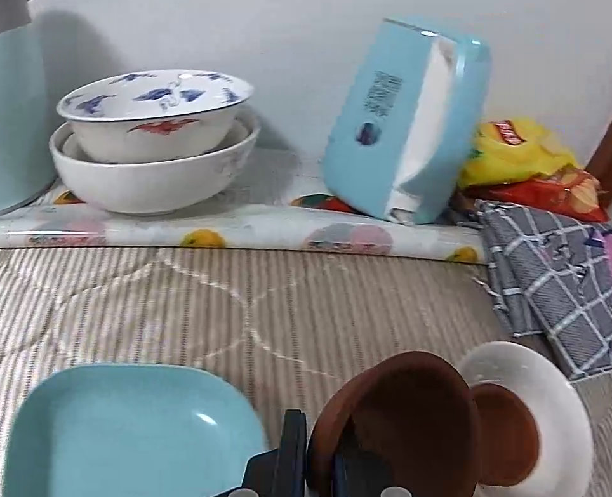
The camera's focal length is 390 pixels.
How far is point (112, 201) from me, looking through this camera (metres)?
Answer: 0.285 metres
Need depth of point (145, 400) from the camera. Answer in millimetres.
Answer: 197 millimetres
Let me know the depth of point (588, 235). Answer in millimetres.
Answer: 362 millimetres
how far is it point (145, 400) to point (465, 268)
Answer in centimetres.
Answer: 32.3 centimetres
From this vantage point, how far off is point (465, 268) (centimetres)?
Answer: 38.1 centimetres
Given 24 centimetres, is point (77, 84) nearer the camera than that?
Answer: No
